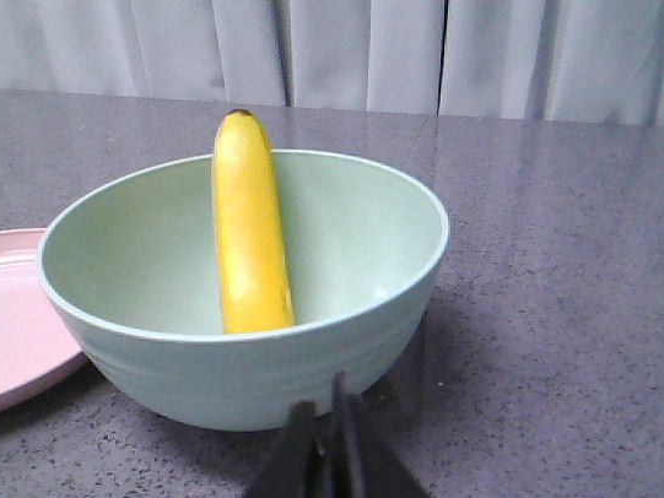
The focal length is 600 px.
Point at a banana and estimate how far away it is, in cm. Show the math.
Position in the image: (249, 238)
Opposite edges: (215, 224), (279, 216)
Span in the image = sqrt((279 - 215)^2 + (224 - 216)^2) = 64 px
Physical span ≈ 3.7 cm
Depth = focal length * physical span / span in the image = 600 * 3.7 / 64 = 34.7 cm
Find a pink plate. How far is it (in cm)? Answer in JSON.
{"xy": [0, 346], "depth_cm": 37.5}
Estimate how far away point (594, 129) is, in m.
0.692
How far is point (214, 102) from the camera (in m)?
0.828
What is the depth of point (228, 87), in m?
0.819
